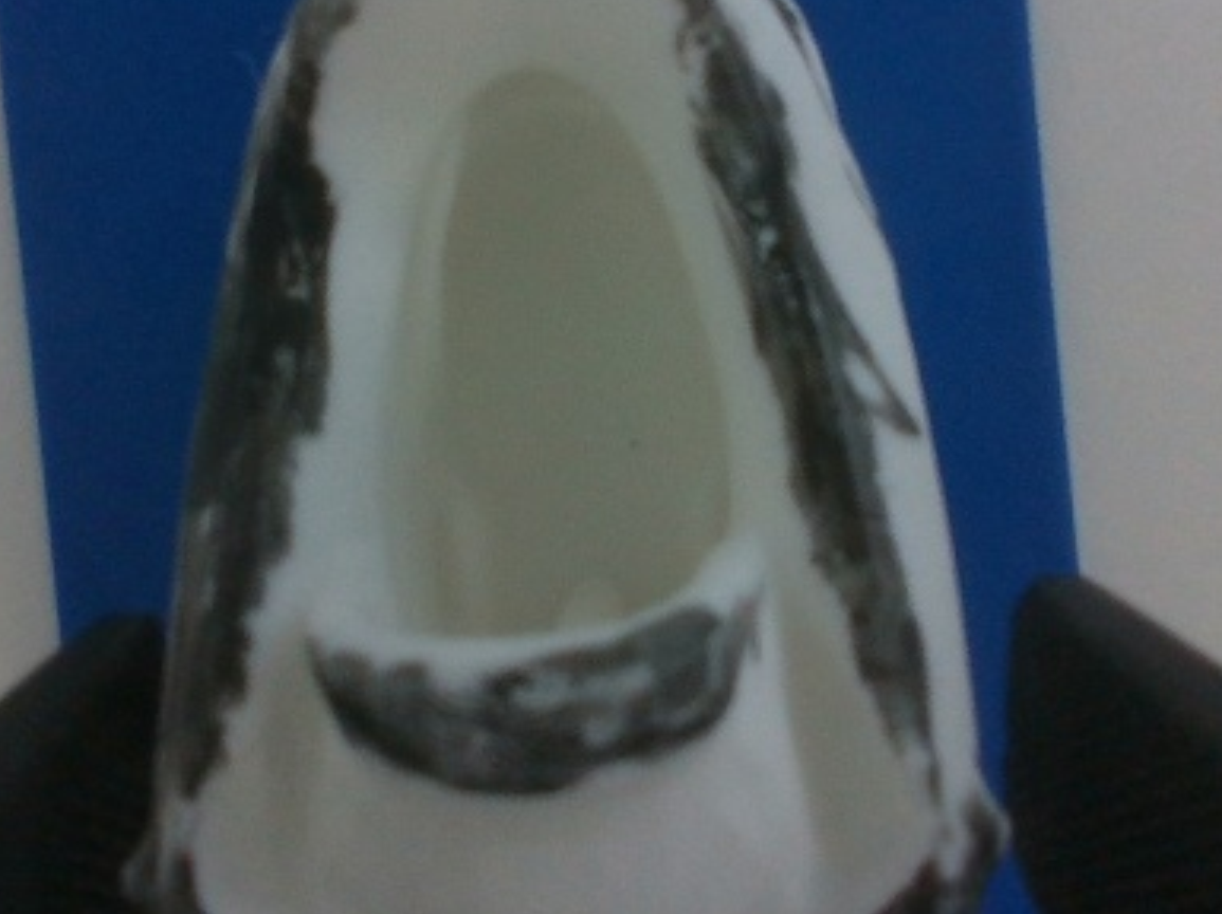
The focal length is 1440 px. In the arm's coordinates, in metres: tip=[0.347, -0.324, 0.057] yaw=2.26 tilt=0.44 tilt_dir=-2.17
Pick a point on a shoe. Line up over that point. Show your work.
Shoe: at (550, 379)
Going straight down, the gripper lands at: (595, 721)
Offset right in the picture ~ -0.002 m
Offset up in the picture ~ 0.029 m
Picture right, in the arm's axes = (cos(yaw), sin(yaw)) = (cos(2.26), sin(2.26)) = (-0.636, 0.772)
Picture up, in the arm's axes = (-sin(yaw), cos(yaw)) = (-0.772, -0.636)
Move = offset right * picture right + offset up * picture up = -0.002 * (-0.636, 0.772) + 0.029 * (-0.772, -0.636) = (-0.021, -0.020) m
Goal = tip + move = (0.347, -0.324) + (-0.021, -0.020) = (0.326, -0.344) m
Length of the move = sqrt((-0.021)**2 + (-0.020)**2) = 0.029 m
Lined up before moving (within 0.02 m)? 0.029 >= 0.02, so no
